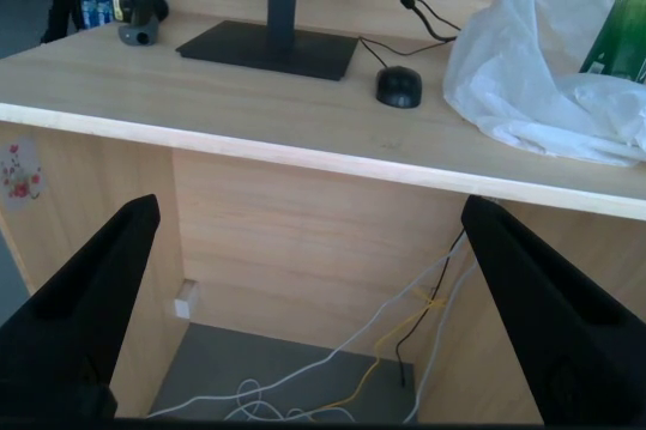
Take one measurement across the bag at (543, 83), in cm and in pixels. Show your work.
Physical size ≈ 17.7 cm
Opposite edges: (444, 83), (635, 83)
Size in the image = 635 - 444 = 191 px
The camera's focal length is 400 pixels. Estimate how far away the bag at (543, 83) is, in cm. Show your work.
Depth = focal length * physical size / size in the image = 400 * 17.7 / 191 = 37.1 cm
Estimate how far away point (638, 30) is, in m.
0.379
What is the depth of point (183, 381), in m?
1.116
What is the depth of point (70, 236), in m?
0.605
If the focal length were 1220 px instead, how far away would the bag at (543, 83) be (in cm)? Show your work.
Depth = focal length * physical size / size in the image = 1220 * 17.7 / 191 = 113.1 cm
